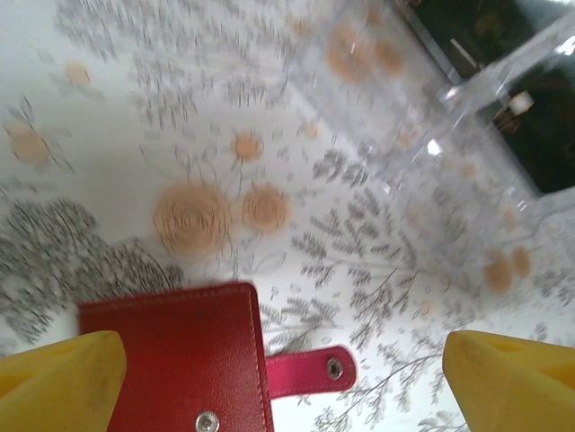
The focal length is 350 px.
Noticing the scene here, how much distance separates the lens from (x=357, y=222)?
0.772 feet

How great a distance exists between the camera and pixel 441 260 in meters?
0.268

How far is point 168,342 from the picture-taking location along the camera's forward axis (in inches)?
5.81

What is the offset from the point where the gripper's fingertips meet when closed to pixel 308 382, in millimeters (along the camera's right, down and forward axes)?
(7, 49, 83)

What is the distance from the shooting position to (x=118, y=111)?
6.87 inches

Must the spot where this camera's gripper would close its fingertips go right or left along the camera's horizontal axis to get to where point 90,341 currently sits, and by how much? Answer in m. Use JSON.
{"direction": "left", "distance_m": 0.049}

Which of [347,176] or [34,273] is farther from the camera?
[347,176]

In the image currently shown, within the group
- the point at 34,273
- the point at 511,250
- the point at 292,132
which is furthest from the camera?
the point at 511,250

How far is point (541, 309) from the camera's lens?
0.321 meters

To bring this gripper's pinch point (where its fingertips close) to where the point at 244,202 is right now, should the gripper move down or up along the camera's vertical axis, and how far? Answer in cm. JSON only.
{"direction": "up", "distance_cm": 4.3}

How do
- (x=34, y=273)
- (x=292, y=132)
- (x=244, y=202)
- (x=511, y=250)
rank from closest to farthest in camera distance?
(x=34, y=273) → (x=244, y=202) → (x=292, y=132) → (x=511, y=250)

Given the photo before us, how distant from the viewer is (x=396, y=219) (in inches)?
9.98

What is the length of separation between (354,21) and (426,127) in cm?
10.2

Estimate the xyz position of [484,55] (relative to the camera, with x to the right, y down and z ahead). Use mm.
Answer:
(120, -100, 215)

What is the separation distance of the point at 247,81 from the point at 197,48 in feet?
0.111

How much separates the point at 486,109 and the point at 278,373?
21.6 centimetres

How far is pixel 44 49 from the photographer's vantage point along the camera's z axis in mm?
164

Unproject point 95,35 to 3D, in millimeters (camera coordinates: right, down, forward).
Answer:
(-99, -92, 176)

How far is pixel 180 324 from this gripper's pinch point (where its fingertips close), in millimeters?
78

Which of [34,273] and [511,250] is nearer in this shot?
[34,273]

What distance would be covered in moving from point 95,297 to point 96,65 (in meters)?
0.114

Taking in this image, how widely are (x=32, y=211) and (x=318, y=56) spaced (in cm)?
19.7

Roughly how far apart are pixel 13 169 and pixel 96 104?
0.155ft

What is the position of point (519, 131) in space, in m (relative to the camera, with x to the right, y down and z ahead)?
(0.155, -0.057, 0.234)

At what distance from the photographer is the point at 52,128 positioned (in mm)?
159

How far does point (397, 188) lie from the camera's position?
0.853ft

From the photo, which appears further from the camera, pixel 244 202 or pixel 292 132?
pixel 292 132
